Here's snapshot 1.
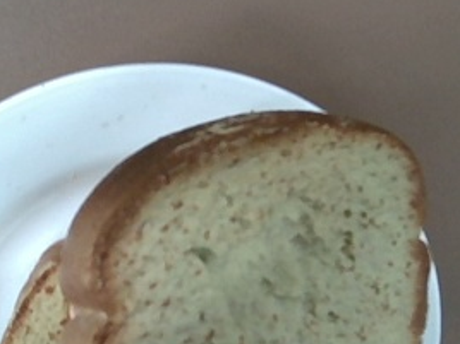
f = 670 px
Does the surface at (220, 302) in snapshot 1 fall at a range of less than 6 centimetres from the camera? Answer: No
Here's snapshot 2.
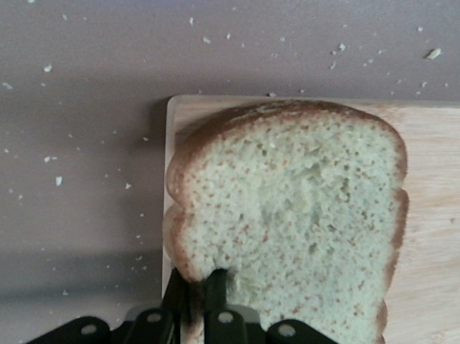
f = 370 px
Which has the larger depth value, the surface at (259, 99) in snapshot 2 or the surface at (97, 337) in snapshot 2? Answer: surface at (259, 99) in snapshot 2
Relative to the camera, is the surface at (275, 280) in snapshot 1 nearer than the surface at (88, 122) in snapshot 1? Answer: Yes
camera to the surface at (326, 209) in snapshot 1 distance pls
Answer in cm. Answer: 15.7
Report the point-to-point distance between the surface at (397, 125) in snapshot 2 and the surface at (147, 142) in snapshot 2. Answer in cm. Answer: 11.5
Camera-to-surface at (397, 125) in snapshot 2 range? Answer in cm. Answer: 17.2
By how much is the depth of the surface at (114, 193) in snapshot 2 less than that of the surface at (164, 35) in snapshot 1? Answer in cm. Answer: 9.2
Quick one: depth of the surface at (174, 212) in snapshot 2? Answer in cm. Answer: 14.1
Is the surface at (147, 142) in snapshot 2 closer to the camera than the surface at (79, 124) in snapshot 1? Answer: Yes
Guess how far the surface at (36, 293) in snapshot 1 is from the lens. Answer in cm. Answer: 23.5
